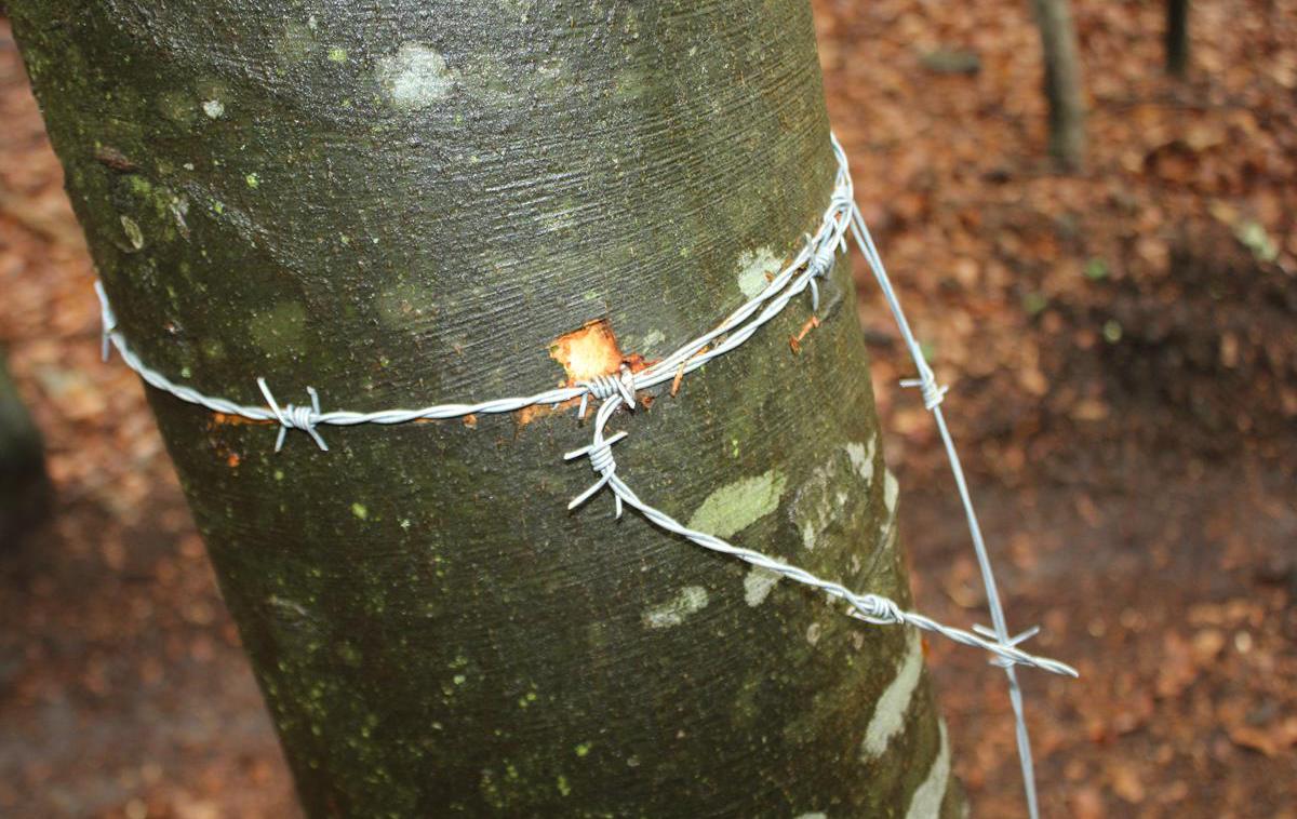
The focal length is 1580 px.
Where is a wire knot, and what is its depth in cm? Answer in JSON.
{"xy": [598, 467], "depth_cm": 48.3}
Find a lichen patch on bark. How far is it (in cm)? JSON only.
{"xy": [894, 702], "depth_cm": 57.1}
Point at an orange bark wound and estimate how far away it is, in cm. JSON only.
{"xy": [588, 351], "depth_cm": 48.0}
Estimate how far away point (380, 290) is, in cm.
46.7
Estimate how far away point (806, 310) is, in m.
0.523
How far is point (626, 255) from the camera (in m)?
0.477
